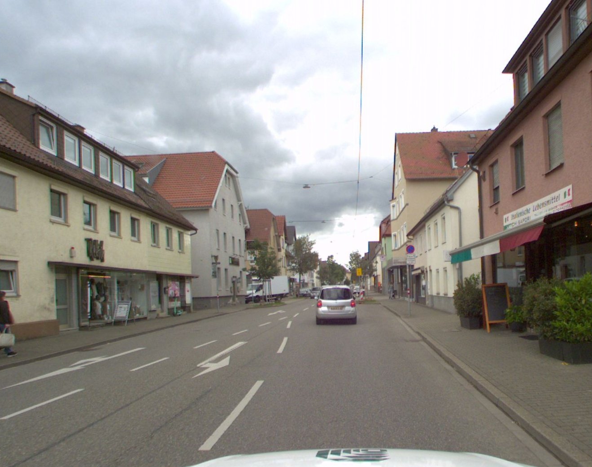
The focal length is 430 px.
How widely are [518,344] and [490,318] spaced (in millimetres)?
2831

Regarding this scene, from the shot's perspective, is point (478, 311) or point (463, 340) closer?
point (463, 340)

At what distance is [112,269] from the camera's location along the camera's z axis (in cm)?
2028

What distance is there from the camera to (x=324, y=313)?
16493 millimetres

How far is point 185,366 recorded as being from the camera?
8.72 metres

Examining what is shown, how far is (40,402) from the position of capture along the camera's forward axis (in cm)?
642

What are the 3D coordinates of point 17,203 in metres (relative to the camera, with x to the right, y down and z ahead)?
(-8.94, -0.85, 15.58)

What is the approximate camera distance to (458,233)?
1899 cm

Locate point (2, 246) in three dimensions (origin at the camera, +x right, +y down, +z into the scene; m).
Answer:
(-8.95, 0.51, 14.70)

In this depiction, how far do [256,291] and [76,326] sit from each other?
107ft

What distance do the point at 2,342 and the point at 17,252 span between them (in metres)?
4.85

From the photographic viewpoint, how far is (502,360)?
7270mm

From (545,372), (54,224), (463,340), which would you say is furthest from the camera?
(54,224)

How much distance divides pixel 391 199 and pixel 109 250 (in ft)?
96.6

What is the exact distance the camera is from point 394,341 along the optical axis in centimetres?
1144

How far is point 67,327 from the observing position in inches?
692

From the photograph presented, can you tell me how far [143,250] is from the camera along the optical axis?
954 inches

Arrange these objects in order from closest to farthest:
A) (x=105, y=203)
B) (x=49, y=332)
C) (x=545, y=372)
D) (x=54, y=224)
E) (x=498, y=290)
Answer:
(x=545, y=372) < (x=498, y=290) < (x=49, y=332) < (x=54, y=224) < (x=105, y=203)

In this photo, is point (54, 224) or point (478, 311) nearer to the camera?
point (478, 311)

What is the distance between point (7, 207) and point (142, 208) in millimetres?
8413

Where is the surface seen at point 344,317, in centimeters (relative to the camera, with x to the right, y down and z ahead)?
(196, 326, 1652)

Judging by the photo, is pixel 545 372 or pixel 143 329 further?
pixel 143 329

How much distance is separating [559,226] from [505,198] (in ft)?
11.0
